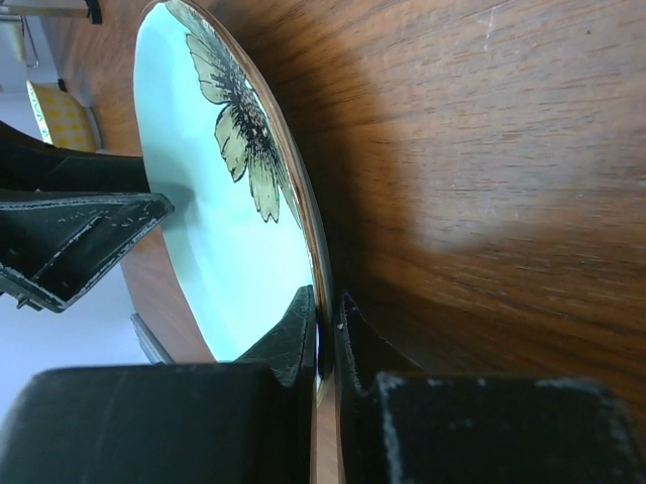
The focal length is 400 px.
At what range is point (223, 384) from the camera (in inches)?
1.31

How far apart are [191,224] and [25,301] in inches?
3.83

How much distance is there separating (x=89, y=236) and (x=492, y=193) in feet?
0.677

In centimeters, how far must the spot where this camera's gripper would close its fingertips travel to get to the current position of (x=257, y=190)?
5.7

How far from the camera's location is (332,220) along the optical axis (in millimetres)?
147

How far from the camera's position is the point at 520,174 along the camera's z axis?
3.37 inches

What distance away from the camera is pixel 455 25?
0.285 feet

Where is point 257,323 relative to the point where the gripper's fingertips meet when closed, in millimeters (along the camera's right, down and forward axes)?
(-39, 23, 70)

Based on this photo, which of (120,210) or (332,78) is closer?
(332,78)

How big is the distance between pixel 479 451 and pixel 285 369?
0.169 feet

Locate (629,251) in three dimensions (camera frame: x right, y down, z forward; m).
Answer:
(0.056, 0.001, 0.074)

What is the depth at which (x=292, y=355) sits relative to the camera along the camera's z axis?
0.085 m

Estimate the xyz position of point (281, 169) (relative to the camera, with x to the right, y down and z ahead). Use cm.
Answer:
(-1.8, -2.9, 14.7)

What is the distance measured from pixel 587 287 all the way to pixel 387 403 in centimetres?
6.9

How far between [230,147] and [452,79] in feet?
0.376

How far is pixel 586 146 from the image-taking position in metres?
0.074

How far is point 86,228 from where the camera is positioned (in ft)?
0.685

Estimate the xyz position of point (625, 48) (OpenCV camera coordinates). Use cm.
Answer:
(4.9, -3.3, 6.5)

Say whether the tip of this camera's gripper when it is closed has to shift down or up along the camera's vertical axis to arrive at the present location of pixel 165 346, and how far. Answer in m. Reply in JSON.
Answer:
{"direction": "down", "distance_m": 0.128}

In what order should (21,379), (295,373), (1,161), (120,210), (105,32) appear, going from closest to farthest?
(295,373), (120,210), (1,161), (105,32), (21,379)

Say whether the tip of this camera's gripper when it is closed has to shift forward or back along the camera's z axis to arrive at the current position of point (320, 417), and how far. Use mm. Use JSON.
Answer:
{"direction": "forward", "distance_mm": 58}

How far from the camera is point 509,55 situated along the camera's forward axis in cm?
8.0

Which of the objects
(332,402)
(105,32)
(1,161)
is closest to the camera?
(332,402)

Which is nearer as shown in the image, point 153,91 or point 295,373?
point 295,373

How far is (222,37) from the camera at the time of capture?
126 millimetres

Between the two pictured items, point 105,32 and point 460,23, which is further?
point 105,32
